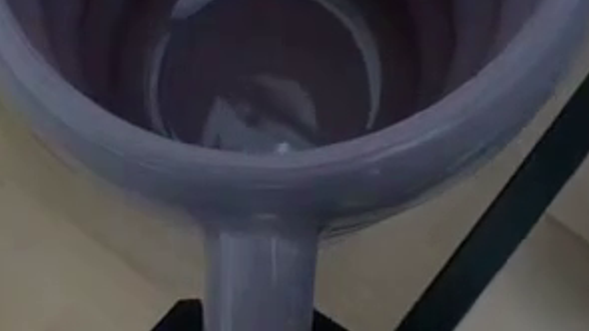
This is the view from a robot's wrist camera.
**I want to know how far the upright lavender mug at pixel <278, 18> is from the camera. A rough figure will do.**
15 cm

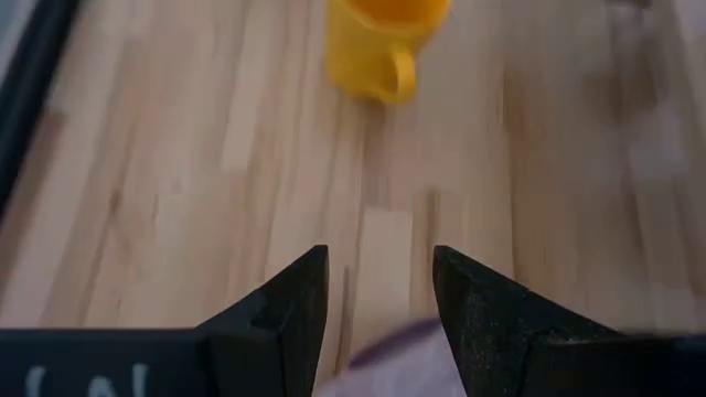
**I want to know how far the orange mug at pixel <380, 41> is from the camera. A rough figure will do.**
24 cm

